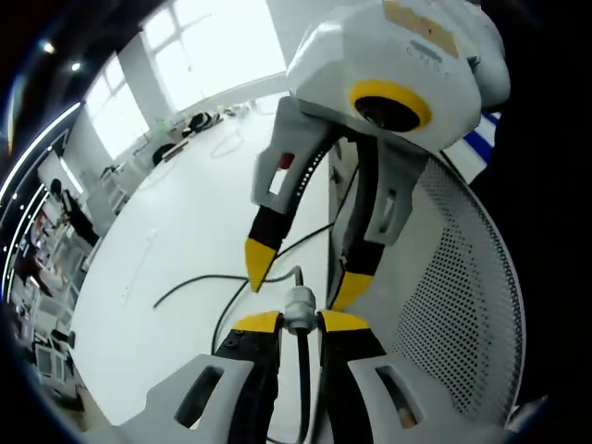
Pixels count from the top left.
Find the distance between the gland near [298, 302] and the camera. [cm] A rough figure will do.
Its depth is about 11 centimeters.
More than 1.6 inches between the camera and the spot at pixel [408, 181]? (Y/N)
Y
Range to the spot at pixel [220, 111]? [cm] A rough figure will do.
Estimated at 130 centimeters.
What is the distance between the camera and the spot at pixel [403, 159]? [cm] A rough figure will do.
Somewhere near 9 centimeters.
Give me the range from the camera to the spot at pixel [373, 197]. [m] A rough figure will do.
It's 0.10 meters away.
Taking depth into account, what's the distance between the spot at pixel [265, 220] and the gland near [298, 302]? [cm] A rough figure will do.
roughly 5 centimeters
